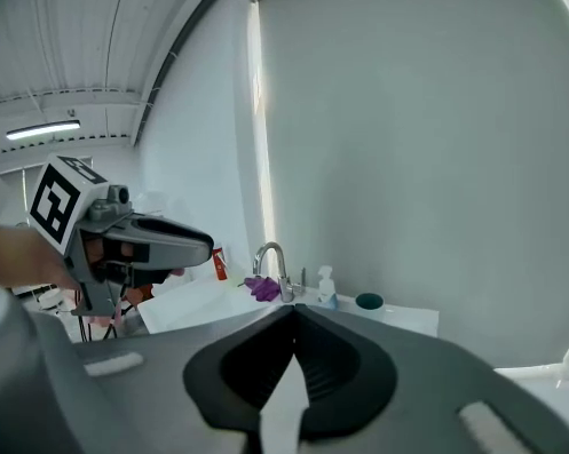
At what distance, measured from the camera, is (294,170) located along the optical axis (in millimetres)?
736

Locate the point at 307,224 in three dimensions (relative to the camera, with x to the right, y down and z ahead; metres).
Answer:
(0.101, -0.010, 0.755)

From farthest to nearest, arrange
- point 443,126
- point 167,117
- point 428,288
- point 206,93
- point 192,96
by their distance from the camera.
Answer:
point 167,117, point 192,96, point 206,93, point 428,288, point 443,126

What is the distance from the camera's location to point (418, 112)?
15.28 inches

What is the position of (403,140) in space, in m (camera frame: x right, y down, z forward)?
(0.378, -0.277, 0.443)

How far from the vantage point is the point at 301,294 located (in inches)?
25.09

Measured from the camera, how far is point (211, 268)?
1.06m

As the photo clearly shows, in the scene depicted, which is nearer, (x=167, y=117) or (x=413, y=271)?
(x=413, y=271)

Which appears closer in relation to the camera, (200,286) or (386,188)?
(386,188)

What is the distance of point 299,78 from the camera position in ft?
2.00

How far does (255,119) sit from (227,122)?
0.483ft

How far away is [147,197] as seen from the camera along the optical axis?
1.23 metres

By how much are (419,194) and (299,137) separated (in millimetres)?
518

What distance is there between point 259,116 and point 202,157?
409 mm

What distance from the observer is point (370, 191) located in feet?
1.81

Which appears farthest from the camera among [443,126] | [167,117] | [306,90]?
[167,117]

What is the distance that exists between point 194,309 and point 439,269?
93.0cm

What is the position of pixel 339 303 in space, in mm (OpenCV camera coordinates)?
(182, 260, 541)

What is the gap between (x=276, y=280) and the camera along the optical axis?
88.9cm

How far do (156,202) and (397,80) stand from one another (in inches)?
68.40

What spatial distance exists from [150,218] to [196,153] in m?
0.96

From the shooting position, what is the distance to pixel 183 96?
99.9 centimetres

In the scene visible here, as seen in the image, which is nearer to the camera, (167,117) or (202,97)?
(202,97)
